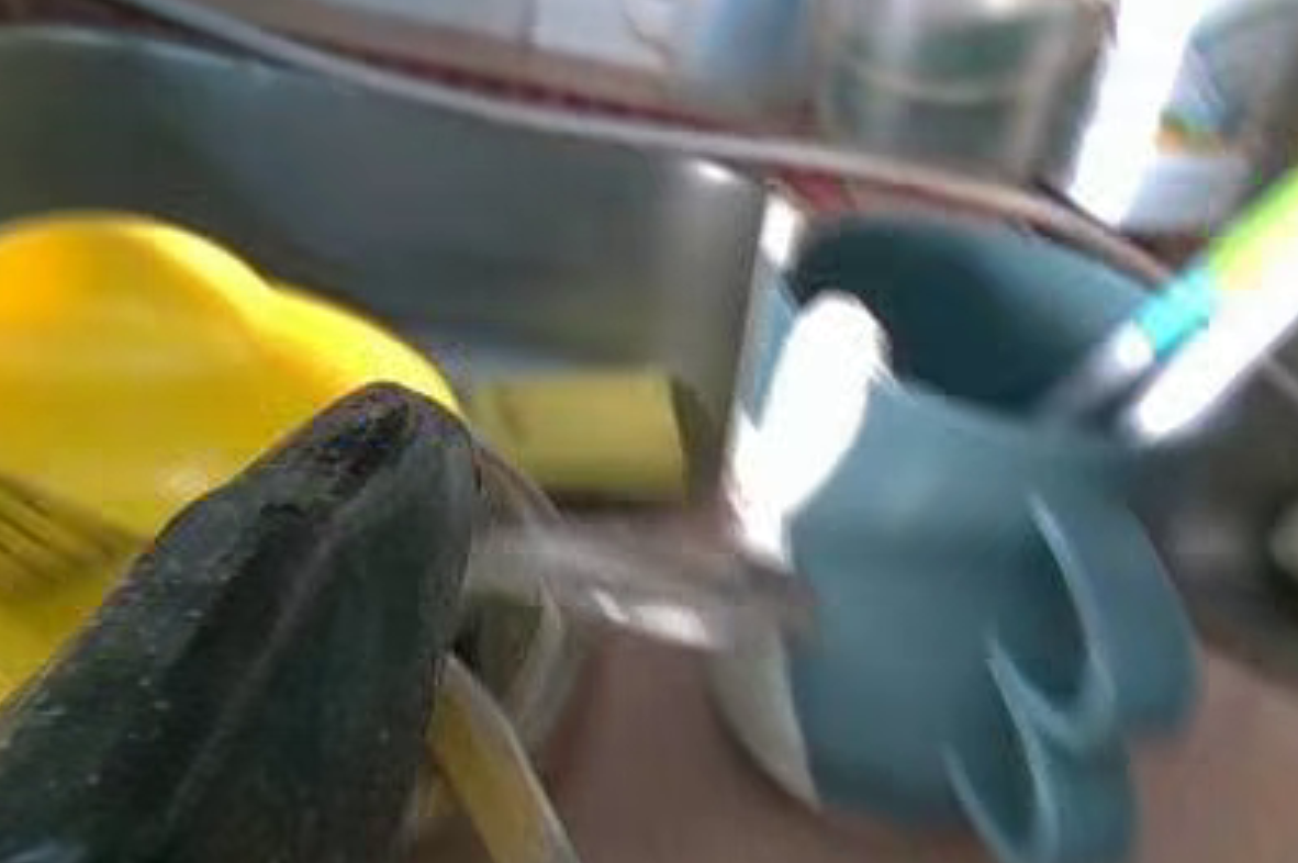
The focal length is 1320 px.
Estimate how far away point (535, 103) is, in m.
0.596
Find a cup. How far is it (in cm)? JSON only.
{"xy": [980, 660], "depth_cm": 20.9}
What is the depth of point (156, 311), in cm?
26.6
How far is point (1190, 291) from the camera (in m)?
0.233
